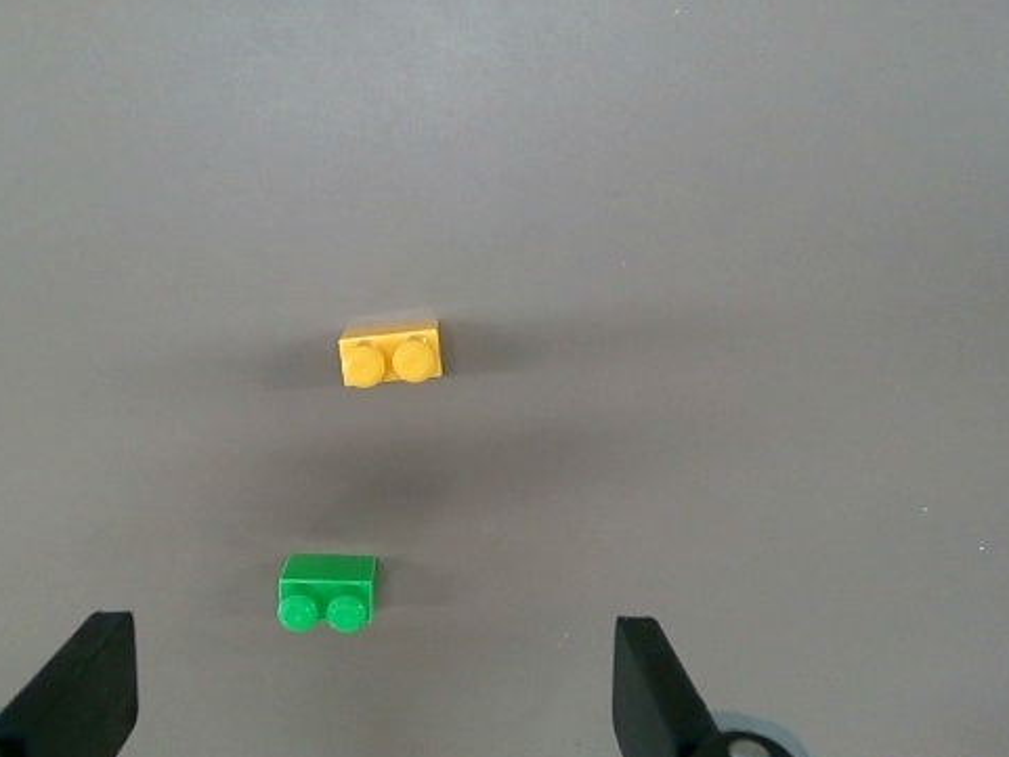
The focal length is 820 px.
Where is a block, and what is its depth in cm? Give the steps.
Pixel: (324, 586)
Opposite edges: (280, 591), (375, 594)
Apparent size = sqrt((375 - 280)^2 + (594 - 591)^2) = 95 px
Real size ≈ 6.3 cm
Distance from the camera = focal length * real size / apparent size = 820 * 6.3 / 95 = 54.4 cm
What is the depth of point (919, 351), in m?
0.547
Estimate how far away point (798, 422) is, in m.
0.558
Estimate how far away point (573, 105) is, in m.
0.517
